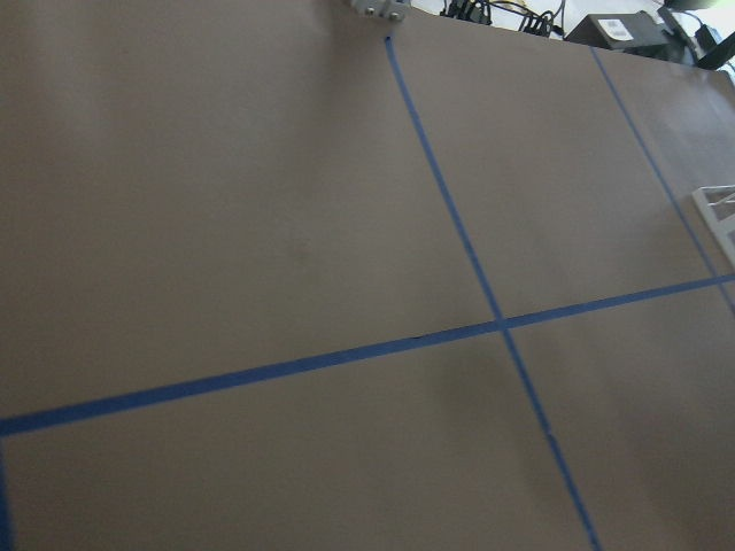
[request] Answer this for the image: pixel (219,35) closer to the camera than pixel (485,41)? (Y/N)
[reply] Y
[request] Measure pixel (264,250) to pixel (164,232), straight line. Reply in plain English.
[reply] As the crow flies, pixel (264,250) to pixel (164,232) is 0.075 m.
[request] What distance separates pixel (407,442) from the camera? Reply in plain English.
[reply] Pixel (407,442) is at a depth of 0.408 m.
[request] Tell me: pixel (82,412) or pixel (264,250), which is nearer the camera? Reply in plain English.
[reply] Pixel (82,412) and pixel (264,250) differ in depth, and the closer of them is pixel (82,412).
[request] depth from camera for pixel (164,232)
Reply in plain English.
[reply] Looking through the camera, pixel (164,232) is about 0.393 m away.
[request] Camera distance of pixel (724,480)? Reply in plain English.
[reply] Along the camera's viewing axis, pixel (724,480) is 0.539 m out.
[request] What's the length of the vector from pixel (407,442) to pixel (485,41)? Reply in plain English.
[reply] The distance of pixel (407,442) from pixel (485,41) is about 0.530 m.
